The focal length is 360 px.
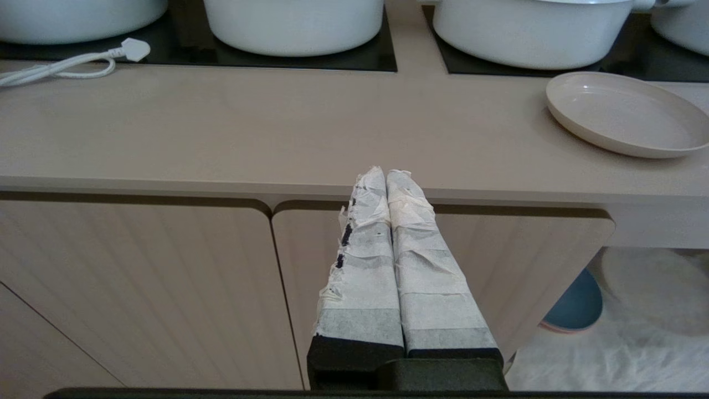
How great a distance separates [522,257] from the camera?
1.520ft

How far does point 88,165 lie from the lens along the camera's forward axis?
39.9cm

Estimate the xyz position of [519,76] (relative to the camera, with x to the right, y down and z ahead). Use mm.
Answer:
(268, -210, 589)

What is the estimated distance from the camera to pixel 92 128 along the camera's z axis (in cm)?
45.1

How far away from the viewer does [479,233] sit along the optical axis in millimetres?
430

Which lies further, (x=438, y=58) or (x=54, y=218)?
(x=438, y=58)

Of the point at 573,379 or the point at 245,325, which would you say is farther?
the point at 573,379

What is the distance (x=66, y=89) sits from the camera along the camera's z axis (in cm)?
51.7

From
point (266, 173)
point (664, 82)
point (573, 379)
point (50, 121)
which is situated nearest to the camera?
point (266, 173)

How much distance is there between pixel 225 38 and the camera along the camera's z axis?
61.2cm

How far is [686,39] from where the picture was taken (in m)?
0.673

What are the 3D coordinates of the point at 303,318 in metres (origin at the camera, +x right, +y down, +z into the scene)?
(-0.086, 0.186, 0.583)

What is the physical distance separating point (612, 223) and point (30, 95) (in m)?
0.781

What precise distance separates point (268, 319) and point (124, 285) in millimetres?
218

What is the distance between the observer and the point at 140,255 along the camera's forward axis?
474mm

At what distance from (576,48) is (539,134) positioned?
215 mm

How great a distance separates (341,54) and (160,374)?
75.8 cm
